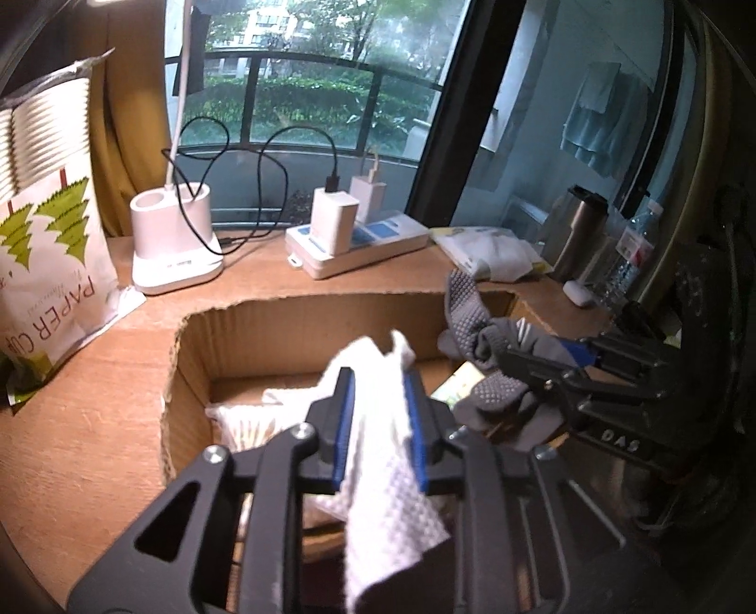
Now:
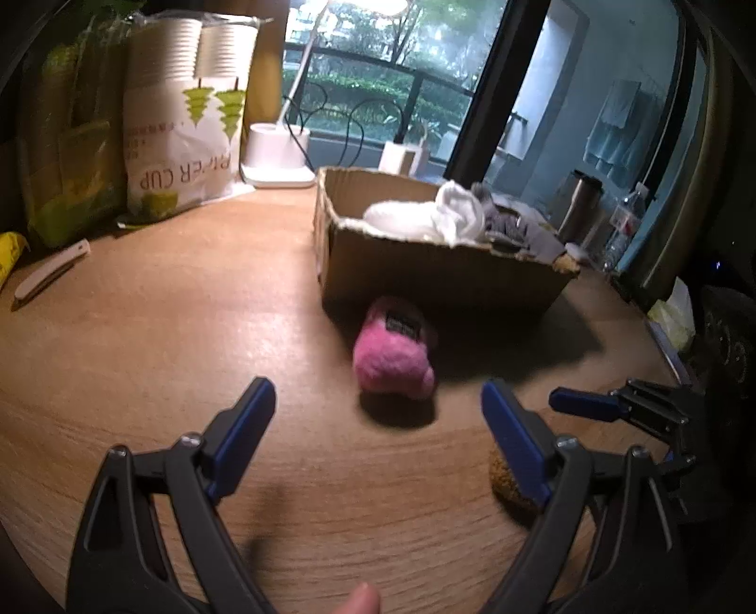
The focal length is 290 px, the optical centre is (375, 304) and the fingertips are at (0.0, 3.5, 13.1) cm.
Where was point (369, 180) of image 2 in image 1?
[269, 312]
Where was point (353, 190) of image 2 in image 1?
[245, 334]
